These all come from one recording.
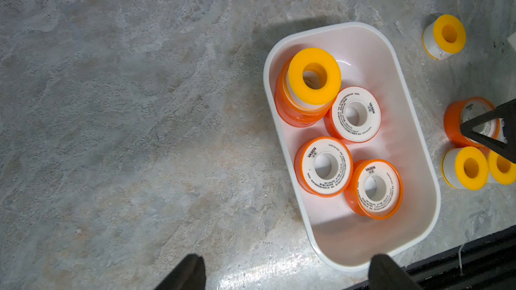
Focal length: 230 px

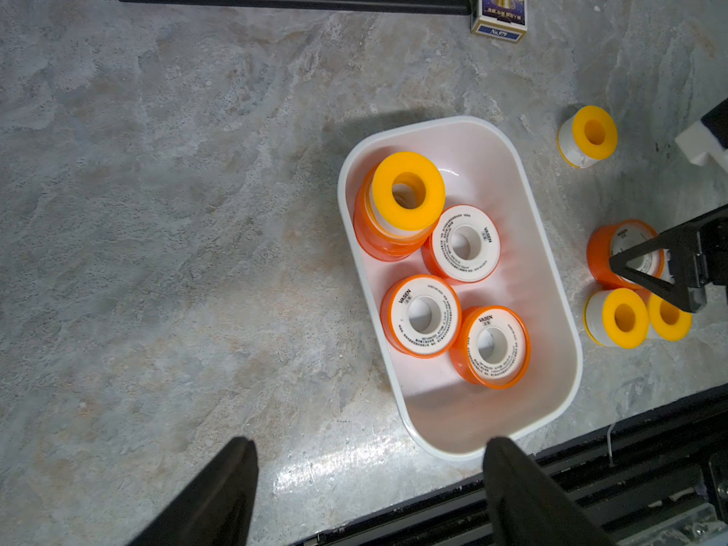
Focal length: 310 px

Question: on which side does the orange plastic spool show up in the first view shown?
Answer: right

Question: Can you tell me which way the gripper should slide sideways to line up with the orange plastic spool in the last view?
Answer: right

